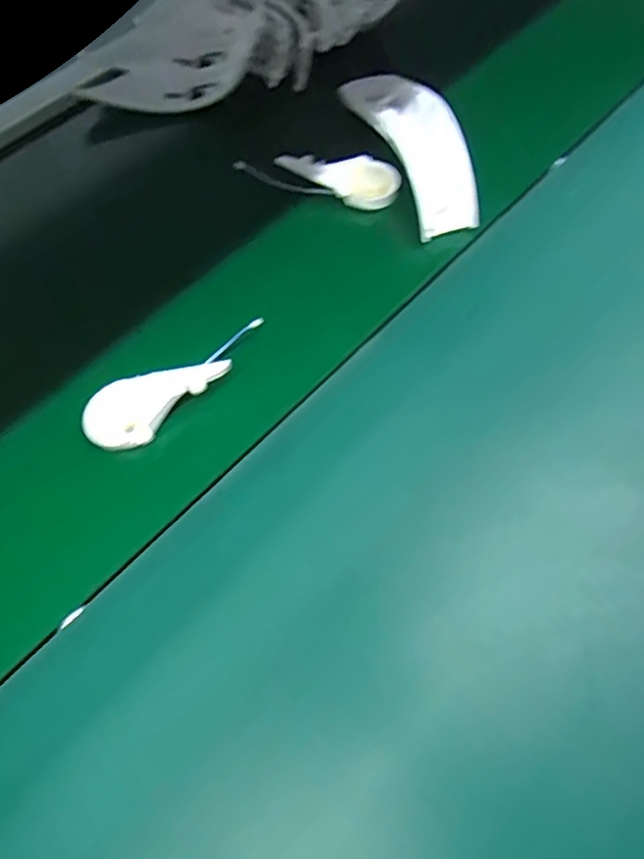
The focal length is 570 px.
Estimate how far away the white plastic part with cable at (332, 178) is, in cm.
46.5
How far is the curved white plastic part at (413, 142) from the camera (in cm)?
45.8
